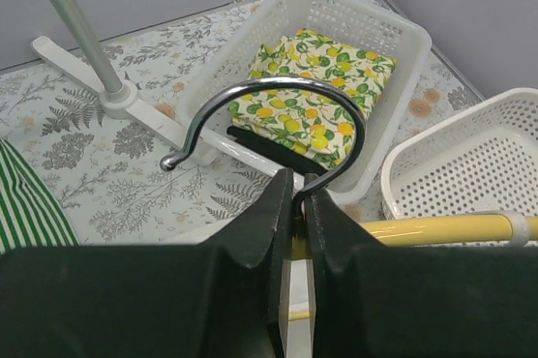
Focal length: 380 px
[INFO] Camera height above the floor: 20.0 inches
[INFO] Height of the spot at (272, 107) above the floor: 2.5 inches
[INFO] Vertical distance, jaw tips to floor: 14.6 inches
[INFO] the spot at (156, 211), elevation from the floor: 0.0 inches
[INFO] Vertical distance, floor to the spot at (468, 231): 14.4 inches
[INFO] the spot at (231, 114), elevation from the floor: 1.5 inches
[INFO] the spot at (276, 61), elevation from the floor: 1.5 inches
